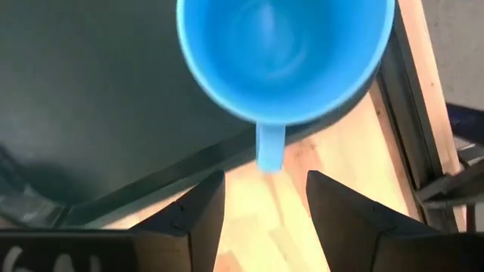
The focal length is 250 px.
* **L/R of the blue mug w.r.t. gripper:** Right
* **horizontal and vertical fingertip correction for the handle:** 2 mm right / 18 mm up
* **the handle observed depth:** 114 mm
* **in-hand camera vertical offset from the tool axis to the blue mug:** 49 mm up
